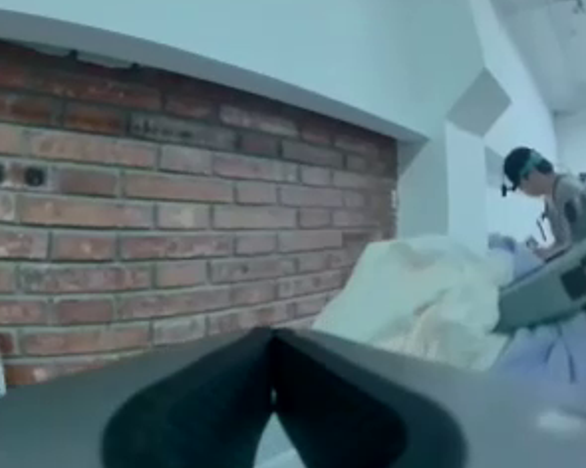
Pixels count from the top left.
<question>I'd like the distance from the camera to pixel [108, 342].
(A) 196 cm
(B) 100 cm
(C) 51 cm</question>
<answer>C</answer>
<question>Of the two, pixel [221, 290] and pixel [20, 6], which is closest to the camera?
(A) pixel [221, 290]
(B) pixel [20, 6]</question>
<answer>B</answer>
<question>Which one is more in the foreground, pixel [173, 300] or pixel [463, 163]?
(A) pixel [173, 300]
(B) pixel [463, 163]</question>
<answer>A</answer>
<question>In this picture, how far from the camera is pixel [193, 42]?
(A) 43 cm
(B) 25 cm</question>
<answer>A</answer>
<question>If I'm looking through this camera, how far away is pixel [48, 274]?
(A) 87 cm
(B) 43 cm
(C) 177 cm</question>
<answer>B</answer>
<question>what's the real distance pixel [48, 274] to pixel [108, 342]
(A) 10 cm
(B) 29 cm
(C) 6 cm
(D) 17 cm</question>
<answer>D</answer>
